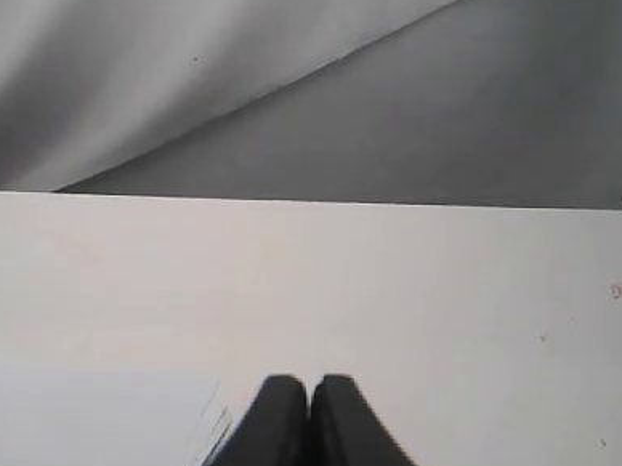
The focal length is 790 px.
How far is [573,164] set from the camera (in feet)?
2.99

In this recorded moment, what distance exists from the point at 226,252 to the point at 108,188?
1.546 feet

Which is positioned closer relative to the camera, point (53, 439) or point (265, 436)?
point (265, 436)

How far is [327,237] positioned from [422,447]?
26.2 centimetres

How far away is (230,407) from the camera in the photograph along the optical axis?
0.45m

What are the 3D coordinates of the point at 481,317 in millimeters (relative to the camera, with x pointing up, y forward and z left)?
(-55, 513, -111)

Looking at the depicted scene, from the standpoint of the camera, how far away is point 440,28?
87.5 centimetres

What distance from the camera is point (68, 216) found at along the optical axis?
724mm

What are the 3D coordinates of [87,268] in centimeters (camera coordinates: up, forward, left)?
(-2.8, 62.7, 17.8)

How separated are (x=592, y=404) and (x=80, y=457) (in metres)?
0.27

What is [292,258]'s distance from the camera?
0.61 m

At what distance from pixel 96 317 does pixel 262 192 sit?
0.48 meters

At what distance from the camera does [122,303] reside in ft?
1.87

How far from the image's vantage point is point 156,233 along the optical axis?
676mm

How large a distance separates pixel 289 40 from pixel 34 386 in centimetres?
55.5

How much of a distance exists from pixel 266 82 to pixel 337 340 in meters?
0.51

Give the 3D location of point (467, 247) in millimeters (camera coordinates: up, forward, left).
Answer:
(-11, 602, -119)

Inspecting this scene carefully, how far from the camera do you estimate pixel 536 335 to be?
489 millimetres

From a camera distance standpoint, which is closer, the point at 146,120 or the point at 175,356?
the point at 175,356

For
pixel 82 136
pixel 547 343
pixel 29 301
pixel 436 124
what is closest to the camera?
pixel 547 343

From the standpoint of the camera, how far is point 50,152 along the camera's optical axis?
1042mm

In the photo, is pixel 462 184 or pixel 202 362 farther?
pixel 462 184

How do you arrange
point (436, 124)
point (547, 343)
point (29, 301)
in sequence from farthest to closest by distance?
point (436, 124) > point (29, 301) > point (547, 343)
